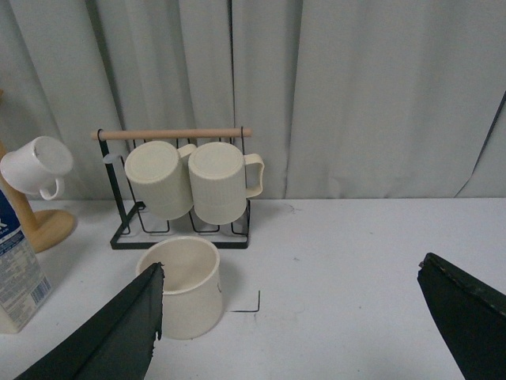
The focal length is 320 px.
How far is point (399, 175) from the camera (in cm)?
58.7
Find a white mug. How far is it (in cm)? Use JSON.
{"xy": [217, 164], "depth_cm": 41.8}
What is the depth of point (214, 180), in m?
0.403
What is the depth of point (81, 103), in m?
0.513
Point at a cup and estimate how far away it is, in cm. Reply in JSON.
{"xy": [39, 165], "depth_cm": 44.7}
